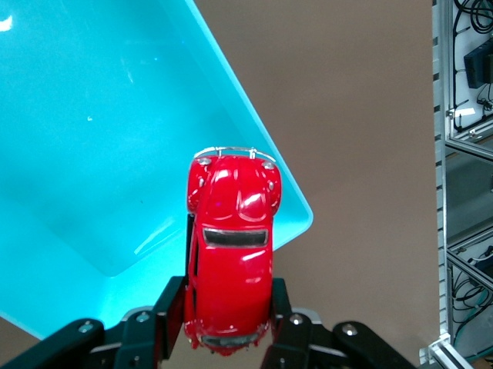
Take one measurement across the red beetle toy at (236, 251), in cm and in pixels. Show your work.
True size: about 3.8 cm
Edges: (187, 250), (273, 253)
Size in the image = sqrt((273 - 187)^2 + (253 - 250)^2) = 86 px
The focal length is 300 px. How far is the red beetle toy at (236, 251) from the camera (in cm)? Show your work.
Depth = focal length * true size / size in the image = 300 * 3.8 / 86 = 13.3 cm
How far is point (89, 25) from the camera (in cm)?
24.4
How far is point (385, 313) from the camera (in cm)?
49.7
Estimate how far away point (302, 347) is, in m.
0.096
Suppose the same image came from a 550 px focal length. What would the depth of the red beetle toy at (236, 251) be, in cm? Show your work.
Depth = focal length * true size / size in the image = 550 * 3.8 / 86 = 24.3 cm
